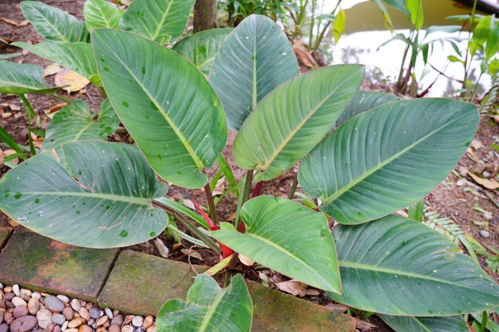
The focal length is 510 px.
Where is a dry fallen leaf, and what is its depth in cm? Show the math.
Pixel: (70, 80)
Endpoints: (55, 77), (86, 84)
Apparent size = √((86 - 55)² + (84 - 77)²) = 32 px
Physical size ≈ 7.9 cm
Depth = focal length · physical size / apparent size = 510 · 7.9 / 32 = 125.9 cm
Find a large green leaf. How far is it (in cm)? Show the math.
Pixel: (388, 156)
Endpoints: (310, 193), (477, 113)
Apparent size = √((477 - 310)² + (193 - 113)²) = 185 px
Physical size ≈ 28.1 cm
Depth = focal length · physical size / apparent size = 510 · 28.1 / 185 = 77.5 cm
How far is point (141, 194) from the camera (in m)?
0.80
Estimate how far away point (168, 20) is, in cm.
105.3
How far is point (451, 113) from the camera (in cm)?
74.5
